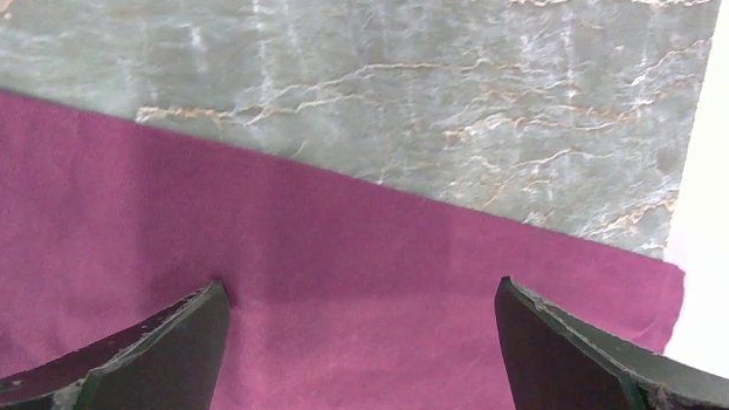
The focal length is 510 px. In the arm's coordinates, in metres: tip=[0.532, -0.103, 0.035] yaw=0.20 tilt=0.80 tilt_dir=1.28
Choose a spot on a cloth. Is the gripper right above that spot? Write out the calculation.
Cloth: at (60, 213)
Going straight down, the gripper lands at: (333, 275)
Gap right in the image ≈ -0.076 m
Gap up in the image ≈ 0.027 m
Image right, in the arm's axes = (cos(yaw), sin(yaw)) = (cos(0.20), sin(0.20)) = (0.980, 0.199)
Image up, in the arm's axes = (-sin(yaw), cos(yaw)) = (-0.199, 0.980)
Move = gap right × image right + gap up × image up = -0.076 × (0.980, 0.199) + 0.027 × (-0.199, 0.980) = (-0.080, 0.011) m
New position = tip + move = (0.532, -0.103) + (-0.080, 0.011) = (0.452, -0.092) m
Length of the move = √((-0.080)² + 0.011²) = 0.081 m
Lined up (within 0.02 m)? 0.081 ≥ 0.02, so no
